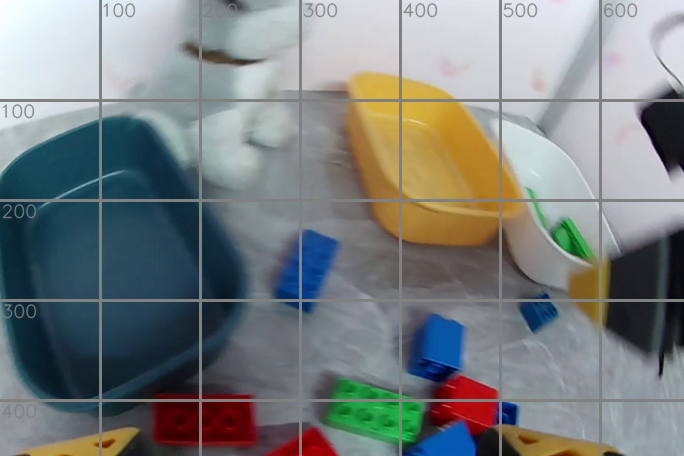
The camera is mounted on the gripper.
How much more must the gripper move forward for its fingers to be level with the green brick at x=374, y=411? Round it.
11 centimeters
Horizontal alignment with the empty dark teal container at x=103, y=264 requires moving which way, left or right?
Left
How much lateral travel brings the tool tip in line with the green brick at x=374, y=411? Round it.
Right: 4 centimeters
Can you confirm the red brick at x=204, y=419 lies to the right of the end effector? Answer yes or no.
No
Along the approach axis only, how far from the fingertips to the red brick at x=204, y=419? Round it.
9 centimeters
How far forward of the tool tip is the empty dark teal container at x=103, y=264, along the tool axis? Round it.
19 centimeters
